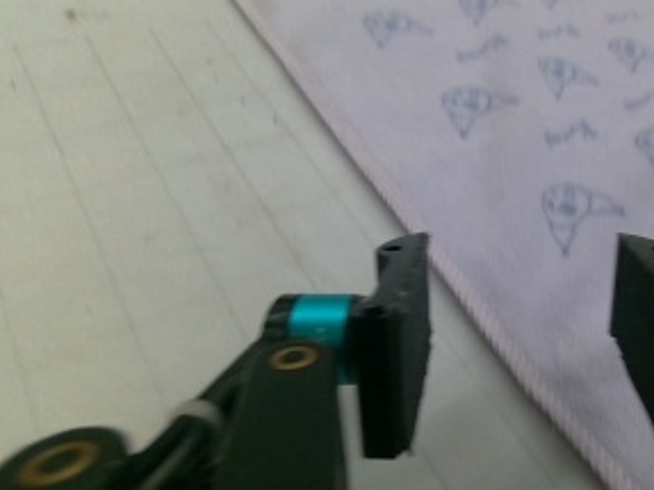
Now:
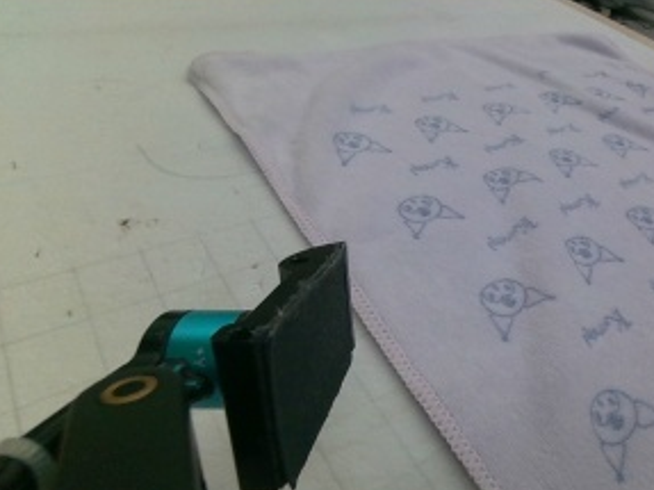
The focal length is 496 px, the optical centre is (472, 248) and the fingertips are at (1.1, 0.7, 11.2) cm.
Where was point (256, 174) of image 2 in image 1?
out of view
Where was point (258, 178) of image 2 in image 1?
out of view
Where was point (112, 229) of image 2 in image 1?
[58, 19]
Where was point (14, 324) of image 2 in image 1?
out of view
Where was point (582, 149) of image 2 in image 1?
out of view
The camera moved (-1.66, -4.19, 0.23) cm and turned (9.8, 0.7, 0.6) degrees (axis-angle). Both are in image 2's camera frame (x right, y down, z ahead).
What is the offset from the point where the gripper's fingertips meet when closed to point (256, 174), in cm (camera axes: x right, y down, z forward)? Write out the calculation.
In image 1: out of view, so can't triangulate
Depth by eye: about 21.9 cm
Right of the camera = (x - centre x) * depth / focal length = (256 - 472) * 21.9 / 496 = -9.5 cm
Down from the camera = (y - centre y) * depth / focal length = (174 - 248) * 21.9 / 496 = -3.3 cm
From the fingertips = (right, down, depth) - fingertips = (-9.5, -3.3, 21.9) - (1.1, 0.7, 11.2) = (-10.6, -4.0, 10.7) cm
Would the fingertips close on that exact spot? no
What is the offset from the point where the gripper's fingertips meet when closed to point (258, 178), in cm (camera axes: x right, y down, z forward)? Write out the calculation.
In image 1: out of view, so can't triangulate
Depth by eye: about 21.8 cm
Right of the camera = (x - centre x) * depth / focal length = (258 - 472) * 21.8 / 496 = -9.4 cm
Down from the camera = (y - centre y) * depth / focal length = (178 - 248) * 21.8 / 496 = -3.1 cm
From the fingertips = (right, down, depth) - fingertips = (-9.4, -3.1, 21.8) - (1.1, 0.7, 11.2) = (-10.5, -3.8, 10.6) cm
Would the fingertips close on that exact spot? no
